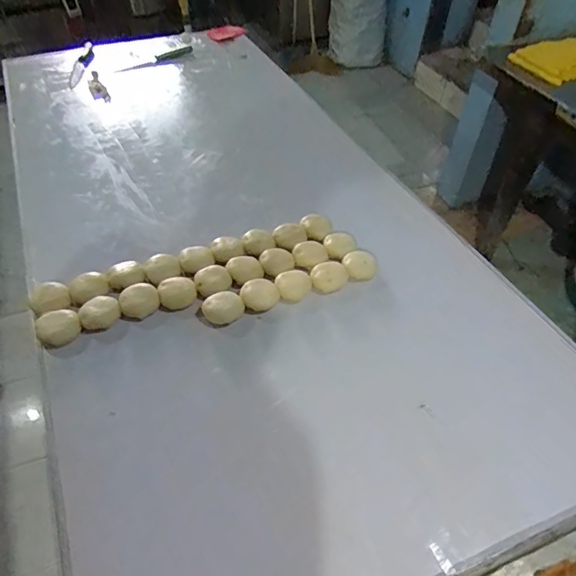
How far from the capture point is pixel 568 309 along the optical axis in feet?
6.128

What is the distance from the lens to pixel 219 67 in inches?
57.94

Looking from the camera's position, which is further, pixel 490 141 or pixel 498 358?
pixel 490 141

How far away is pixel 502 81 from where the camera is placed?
72.57 inches

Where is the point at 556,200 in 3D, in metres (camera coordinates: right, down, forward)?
(1.177, -0.383, 1.994)

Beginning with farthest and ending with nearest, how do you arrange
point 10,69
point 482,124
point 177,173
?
1. point 482,124
2. point 10,69
3. point 177,173

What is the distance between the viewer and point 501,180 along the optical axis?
2150mm

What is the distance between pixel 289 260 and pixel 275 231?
0.261 feet

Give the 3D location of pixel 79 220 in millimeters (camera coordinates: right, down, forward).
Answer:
(-430, -140, 940)

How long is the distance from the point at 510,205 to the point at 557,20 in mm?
685

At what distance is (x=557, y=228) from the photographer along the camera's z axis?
200.2cm

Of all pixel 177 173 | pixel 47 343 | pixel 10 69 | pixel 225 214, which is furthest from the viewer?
pixel 10 69

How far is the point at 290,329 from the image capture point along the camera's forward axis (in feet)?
2.518

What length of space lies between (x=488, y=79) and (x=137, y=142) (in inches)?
56.53

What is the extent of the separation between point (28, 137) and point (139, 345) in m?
0.770

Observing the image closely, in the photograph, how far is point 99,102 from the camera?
1302 mm

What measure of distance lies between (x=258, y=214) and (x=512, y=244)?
1544 mm

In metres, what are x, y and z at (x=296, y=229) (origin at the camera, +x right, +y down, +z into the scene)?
(0.017, -0.115, 0.894)

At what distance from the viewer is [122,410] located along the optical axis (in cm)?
69.7

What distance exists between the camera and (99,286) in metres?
0.772

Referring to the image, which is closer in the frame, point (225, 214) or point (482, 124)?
point (225, 214)

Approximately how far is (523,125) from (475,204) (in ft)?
1.608

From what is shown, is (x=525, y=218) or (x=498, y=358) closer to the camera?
(x=498, y=358)
